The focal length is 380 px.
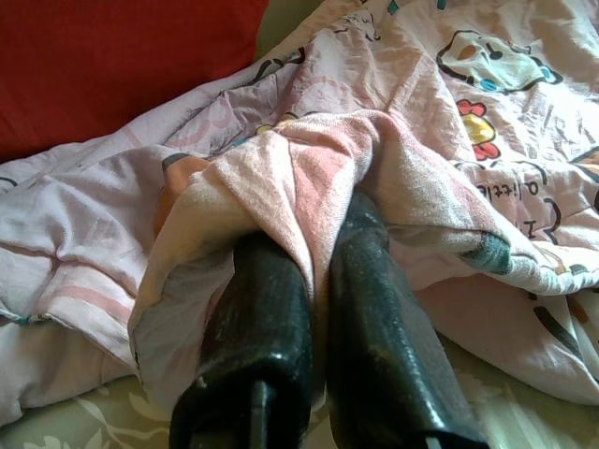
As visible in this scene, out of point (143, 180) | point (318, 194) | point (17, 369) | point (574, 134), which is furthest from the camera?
point (574, 134)

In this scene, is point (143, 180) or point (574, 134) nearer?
point (143, 180)

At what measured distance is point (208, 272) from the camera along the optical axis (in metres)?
0.09

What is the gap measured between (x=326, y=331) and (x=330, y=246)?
1.6 centimetres

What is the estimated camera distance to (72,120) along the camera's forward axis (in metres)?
0.41

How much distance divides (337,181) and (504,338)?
302 millimetres

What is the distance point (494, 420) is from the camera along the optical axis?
0.985 ft

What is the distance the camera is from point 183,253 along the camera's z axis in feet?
0.27

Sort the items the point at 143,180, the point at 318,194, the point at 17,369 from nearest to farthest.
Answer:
the point at 318,194
the point at 17,369
the point at 143,180

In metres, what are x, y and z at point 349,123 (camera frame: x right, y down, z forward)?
(0.015, -0.027, 0.104)

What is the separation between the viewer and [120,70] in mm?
414

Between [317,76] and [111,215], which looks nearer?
[111,215]

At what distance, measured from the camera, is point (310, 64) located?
560 millimetres

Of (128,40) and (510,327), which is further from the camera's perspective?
(128,40)

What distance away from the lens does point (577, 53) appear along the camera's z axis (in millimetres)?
625

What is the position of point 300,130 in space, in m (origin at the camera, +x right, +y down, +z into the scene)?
(0.002, -0.024, 0.098)

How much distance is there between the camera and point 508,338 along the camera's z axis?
312 mm

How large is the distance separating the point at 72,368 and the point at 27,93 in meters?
0.25

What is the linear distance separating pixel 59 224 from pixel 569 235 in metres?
0.48

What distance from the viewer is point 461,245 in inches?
3.99

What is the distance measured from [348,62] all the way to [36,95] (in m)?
0.43

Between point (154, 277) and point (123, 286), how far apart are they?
0.24 meters

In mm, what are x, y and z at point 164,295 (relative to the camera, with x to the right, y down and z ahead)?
(-33, 18, 95)
